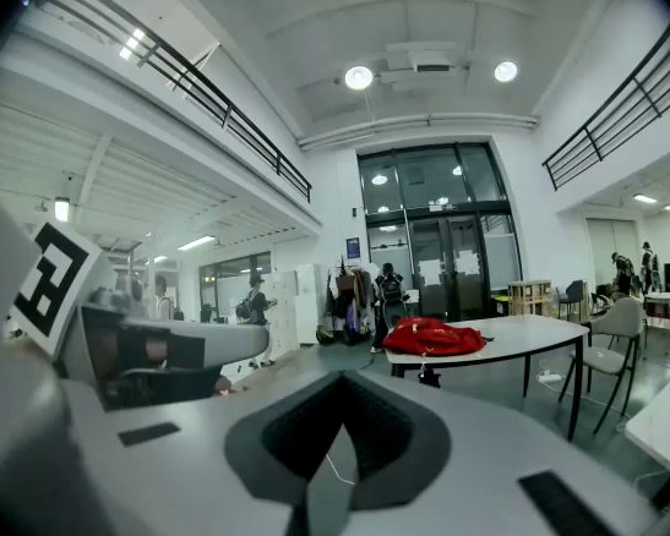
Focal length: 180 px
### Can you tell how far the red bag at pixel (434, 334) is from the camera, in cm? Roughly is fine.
78 cm

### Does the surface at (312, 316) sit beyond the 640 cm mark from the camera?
No

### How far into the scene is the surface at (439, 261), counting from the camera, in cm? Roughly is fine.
373 cm

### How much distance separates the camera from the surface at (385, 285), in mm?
2621 mm

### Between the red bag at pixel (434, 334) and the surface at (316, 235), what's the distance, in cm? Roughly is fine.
372 cm

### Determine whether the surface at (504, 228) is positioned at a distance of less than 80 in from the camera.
No

